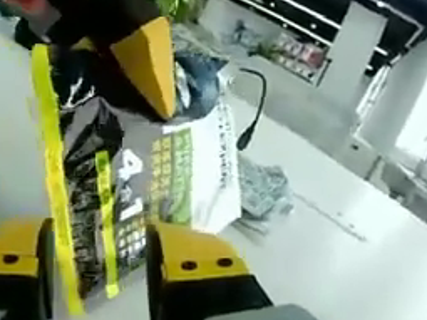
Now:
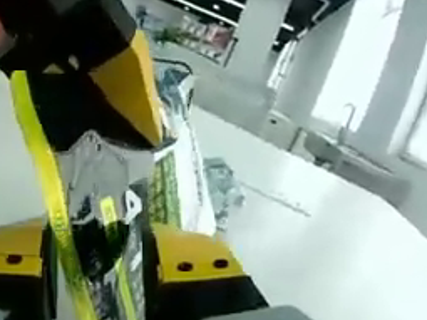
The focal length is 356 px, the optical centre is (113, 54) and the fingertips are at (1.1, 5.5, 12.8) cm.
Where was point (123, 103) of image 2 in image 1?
[136, 75]
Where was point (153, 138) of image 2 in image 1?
[161, 111]
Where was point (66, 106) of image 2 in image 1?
[89, 76]
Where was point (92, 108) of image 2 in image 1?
[112, 79]
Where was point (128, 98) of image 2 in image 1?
[140, 71]
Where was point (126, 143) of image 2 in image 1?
[140, 115]
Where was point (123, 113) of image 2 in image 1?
[136, 85]
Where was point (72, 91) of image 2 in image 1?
[96, 62]
